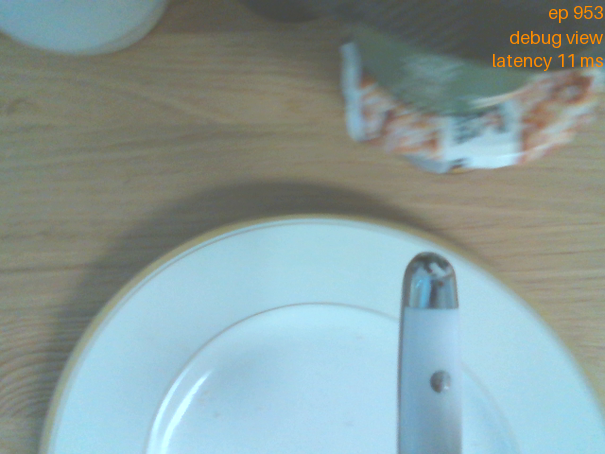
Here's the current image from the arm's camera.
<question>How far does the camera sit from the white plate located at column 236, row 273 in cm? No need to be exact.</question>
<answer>27 cm</answer>
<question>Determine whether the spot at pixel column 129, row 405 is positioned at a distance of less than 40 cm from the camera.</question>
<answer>yes</answer>
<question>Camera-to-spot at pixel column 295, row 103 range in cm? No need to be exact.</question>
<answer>30 cm</answer>
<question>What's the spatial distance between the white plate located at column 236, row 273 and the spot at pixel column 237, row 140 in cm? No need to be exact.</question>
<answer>7 cm</answer>
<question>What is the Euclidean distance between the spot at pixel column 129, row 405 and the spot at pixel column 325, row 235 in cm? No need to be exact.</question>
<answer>12 cm</answer>
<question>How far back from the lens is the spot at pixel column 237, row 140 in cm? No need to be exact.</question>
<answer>30 cm</answer>
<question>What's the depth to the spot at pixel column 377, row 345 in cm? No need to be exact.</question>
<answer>27 cm</answer>
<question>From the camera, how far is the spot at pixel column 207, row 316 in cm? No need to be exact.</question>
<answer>27 cm</answer>
